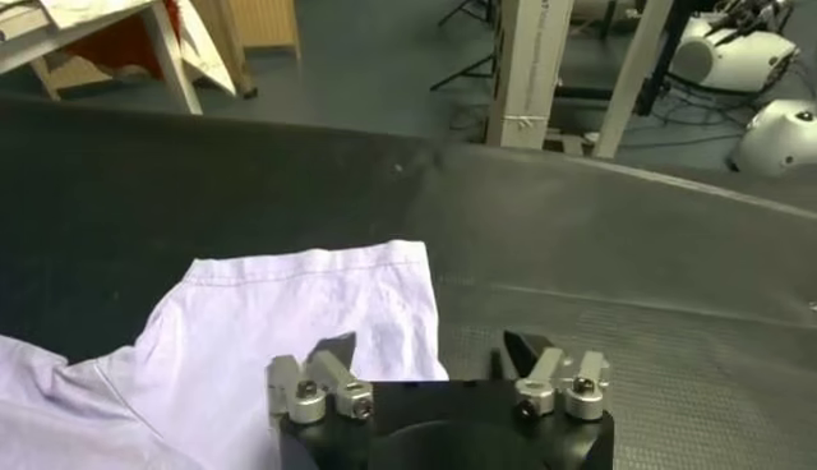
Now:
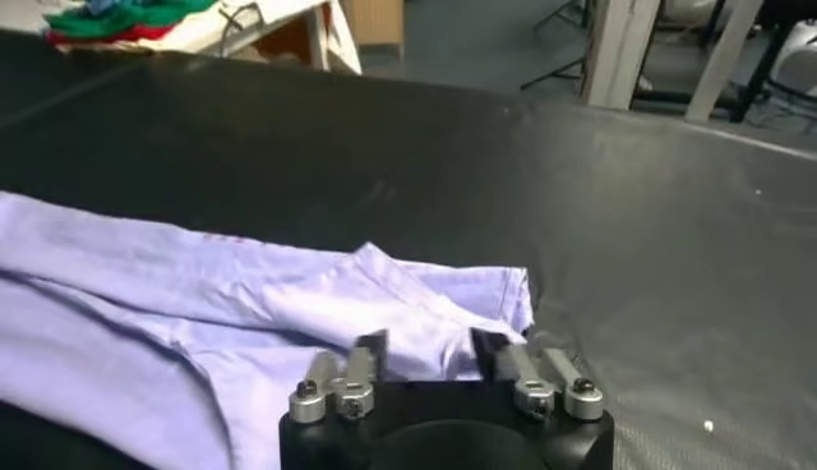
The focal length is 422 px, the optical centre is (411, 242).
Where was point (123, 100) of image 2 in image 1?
out of view
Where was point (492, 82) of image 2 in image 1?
[399, 84]
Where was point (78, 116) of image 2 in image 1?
out of view
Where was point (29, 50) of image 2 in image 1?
out of view
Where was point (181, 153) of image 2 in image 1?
out of view
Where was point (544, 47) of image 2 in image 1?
[451, 45]
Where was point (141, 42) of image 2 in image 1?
out of view
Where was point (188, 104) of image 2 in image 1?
out of view
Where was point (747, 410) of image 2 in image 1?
out of view
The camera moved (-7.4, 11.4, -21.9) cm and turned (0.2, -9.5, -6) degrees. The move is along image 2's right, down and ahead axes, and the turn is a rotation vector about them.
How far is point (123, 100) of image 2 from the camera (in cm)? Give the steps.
Match in image 1: out of view, so can't triangulate
Estimated depth ≈ 72.8 cm
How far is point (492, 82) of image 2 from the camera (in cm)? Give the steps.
Match in image 1: (399, 84)
Lens distortion: small
With the camera's turn undone = (399, 84) rotated by (-0.2, 9.5, 6) degrees = (486, 87)
Disparity in x = 486 − 492 = -6 px, too small to triangulate
Estimated depth ≈ 257.7 cm
